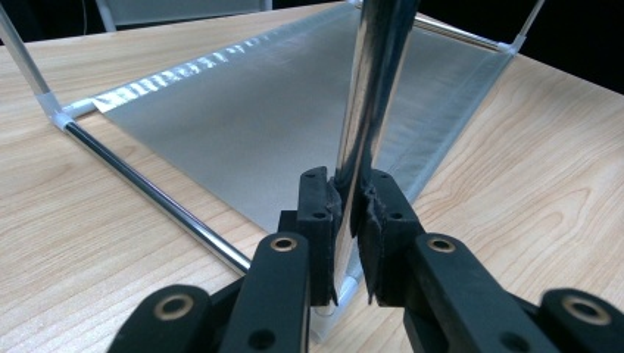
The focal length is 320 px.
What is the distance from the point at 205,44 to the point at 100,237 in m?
0.277

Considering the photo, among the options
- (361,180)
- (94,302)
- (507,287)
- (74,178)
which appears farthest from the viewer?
(74,178)

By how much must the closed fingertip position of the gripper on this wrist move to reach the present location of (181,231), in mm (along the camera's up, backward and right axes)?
(-27, -79, -88)

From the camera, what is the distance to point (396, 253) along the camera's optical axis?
0.254 feet

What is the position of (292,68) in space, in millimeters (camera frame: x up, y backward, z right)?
(120, -354, -21)

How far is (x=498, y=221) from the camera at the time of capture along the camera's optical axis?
0.219 m

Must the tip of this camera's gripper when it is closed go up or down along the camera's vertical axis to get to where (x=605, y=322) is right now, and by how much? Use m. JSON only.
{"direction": "down", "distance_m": 0.017}

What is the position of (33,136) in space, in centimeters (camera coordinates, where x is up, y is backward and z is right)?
(3.0, -24.0, -21.1)

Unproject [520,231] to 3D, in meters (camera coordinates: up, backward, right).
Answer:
(-0.038, -0.213, 0.141)

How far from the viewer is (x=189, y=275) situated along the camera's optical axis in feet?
0.563

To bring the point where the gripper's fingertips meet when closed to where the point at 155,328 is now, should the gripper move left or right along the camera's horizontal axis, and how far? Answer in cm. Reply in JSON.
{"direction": "left", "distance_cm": 3.6}

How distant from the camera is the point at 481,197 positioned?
234 millimetres

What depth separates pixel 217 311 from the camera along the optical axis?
64mm

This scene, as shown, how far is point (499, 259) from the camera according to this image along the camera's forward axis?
0.196 m

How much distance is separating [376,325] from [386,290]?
94 millimetres

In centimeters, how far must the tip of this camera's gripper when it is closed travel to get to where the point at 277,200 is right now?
10.8

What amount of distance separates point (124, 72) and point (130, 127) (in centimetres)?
9.8

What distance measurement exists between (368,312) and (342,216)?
94 millimetres

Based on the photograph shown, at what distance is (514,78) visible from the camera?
0.392 meters

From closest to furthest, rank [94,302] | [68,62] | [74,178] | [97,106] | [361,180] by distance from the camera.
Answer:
[361,180]
[94,302]
[74,178]
[97,106]
[68,62]

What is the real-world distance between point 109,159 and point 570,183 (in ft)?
1.164

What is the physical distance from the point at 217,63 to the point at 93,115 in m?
0.134

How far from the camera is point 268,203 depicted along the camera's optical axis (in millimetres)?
212

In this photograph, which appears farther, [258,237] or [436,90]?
[436,90]

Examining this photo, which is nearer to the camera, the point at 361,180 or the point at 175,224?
the point at 361,180

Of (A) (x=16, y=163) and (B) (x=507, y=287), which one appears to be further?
(A) (x=16, y=163)

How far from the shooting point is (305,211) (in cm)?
8.2
